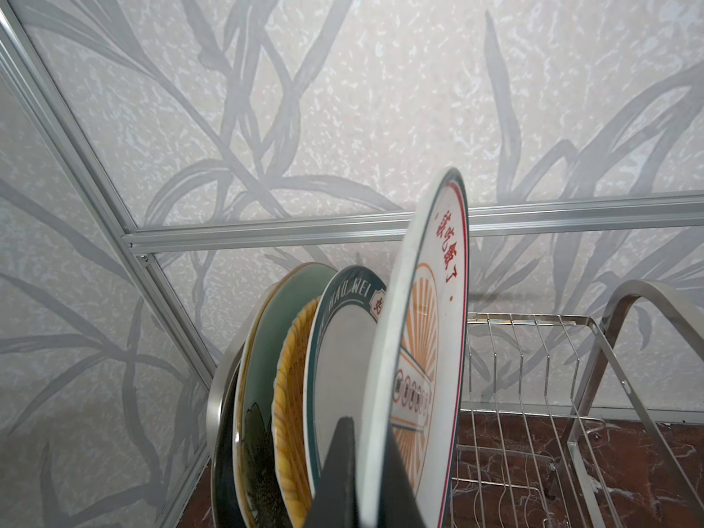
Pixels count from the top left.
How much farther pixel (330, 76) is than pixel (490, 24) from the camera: fifty-five millimetres.
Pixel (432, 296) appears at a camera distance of one hundred sixty-two millimetres.
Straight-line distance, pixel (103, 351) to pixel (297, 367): four hundred eighty-nine millimetres.
